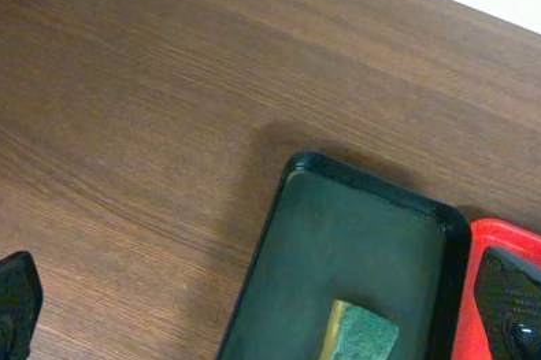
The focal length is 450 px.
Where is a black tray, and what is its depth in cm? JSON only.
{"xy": [365, 245], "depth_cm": 43.6}
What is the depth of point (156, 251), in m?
0.413
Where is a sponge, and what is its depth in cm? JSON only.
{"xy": [362, 334], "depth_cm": 38.2}
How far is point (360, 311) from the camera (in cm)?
39.0
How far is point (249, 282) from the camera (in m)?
0.407
